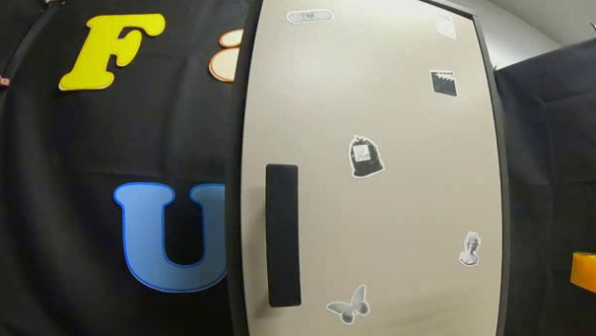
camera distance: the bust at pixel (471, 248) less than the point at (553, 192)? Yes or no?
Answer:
yes
